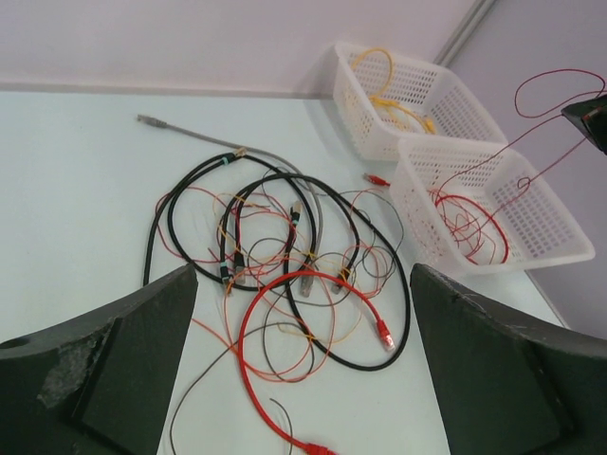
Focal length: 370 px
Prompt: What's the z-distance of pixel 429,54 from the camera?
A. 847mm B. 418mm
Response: A.

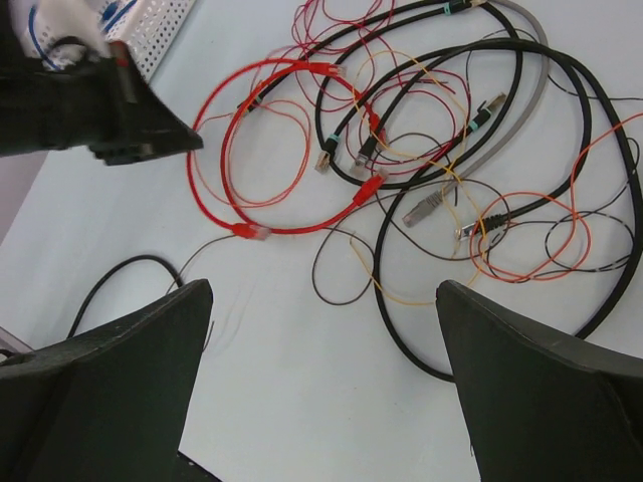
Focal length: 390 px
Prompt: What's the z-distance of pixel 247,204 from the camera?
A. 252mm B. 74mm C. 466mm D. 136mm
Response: C.

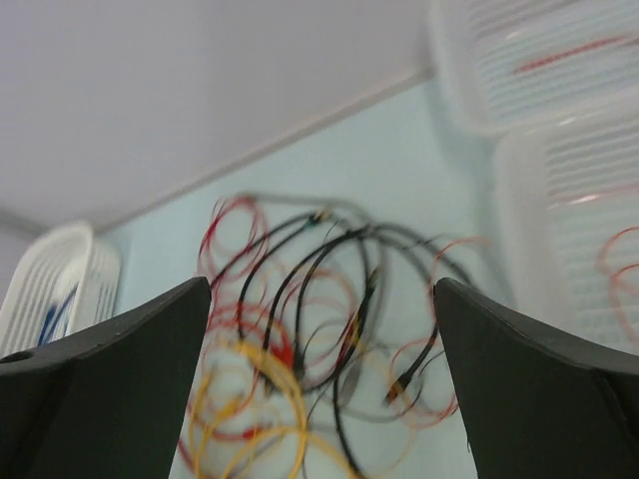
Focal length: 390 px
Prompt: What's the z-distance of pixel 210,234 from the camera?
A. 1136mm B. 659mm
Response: B.

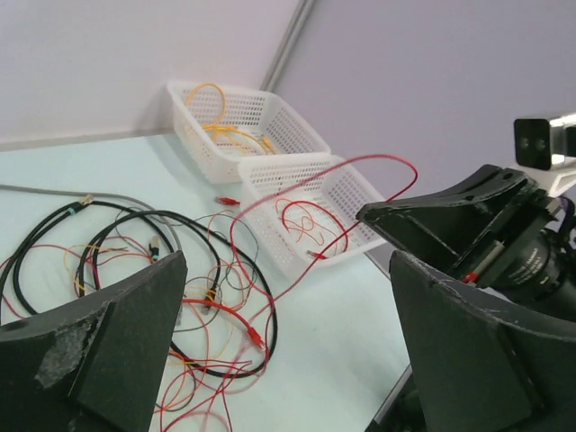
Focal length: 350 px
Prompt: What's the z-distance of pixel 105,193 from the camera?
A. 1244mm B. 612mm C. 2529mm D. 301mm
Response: B.

